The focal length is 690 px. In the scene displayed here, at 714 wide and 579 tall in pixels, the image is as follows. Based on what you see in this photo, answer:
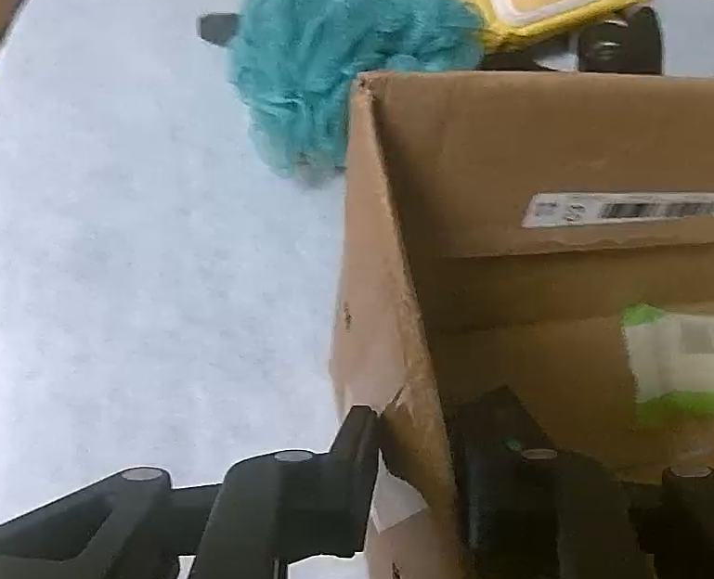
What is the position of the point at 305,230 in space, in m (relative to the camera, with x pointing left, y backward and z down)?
(0.026, -0.341, -0.029)

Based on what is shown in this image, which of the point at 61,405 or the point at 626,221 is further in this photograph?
the point at 61,405

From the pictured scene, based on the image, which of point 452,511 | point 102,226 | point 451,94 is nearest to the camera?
point 452,511

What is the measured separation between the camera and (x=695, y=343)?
30.2 cm

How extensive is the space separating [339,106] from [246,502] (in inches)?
9.15

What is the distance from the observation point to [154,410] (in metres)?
0.292

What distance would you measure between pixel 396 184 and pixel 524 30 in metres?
0.228

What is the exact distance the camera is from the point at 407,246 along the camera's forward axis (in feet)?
0.746

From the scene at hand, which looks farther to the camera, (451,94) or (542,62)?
(542,62)

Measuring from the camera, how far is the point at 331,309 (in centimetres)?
32.2

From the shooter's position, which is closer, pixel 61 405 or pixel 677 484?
pixel 677 484

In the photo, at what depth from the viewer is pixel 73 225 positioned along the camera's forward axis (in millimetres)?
334

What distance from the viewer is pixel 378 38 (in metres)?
0.292

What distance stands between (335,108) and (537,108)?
135mm

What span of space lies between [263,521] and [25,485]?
0.778 ft

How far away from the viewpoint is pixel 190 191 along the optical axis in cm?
34.8

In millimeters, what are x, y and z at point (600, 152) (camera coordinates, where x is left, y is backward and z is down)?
(-75, -202, -42)

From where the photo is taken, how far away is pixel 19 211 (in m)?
0.337

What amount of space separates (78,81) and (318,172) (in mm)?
163

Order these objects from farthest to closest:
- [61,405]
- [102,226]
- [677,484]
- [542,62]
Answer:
[542,62], [102,226], [61,405], [677,484]

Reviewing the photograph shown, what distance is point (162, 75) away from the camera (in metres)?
0.384

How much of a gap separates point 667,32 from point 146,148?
37.5 cm

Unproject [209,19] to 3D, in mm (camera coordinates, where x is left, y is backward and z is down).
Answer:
(94, -398, -166)
